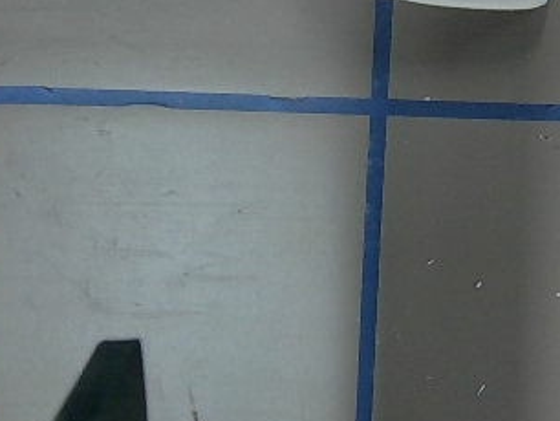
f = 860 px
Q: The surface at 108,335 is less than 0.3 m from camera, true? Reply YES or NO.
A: NO
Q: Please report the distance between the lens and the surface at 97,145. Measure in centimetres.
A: The surface at 97,145 has a depth from the camera of 49.8 cm.
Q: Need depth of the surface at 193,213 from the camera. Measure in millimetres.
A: From the lens, the surface at 193,213 is about 503 mm away.
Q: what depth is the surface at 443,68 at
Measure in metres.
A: The camera sees the surface at 443,68 at a depth of 0.475 m.
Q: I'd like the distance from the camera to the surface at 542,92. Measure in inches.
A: Along the camera's viewing axis, the surface at 542,92 is 18.7 in out.
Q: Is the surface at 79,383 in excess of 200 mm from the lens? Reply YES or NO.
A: NO
